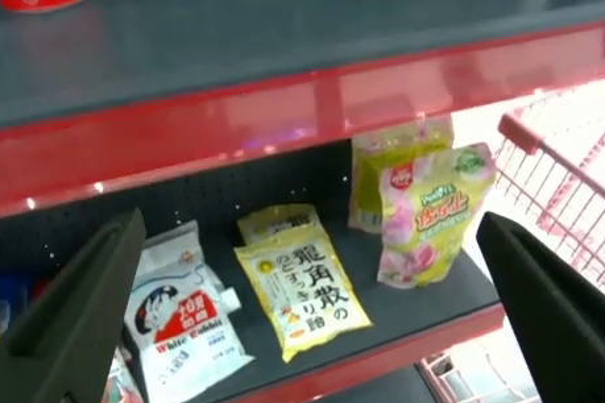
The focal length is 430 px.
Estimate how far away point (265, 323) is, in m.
0.600
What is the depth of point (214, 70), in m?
0.234
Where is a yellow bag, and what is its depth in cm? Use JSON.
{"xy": [291, 264], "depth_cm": 63.4}
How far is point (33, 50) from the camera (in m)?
0.267
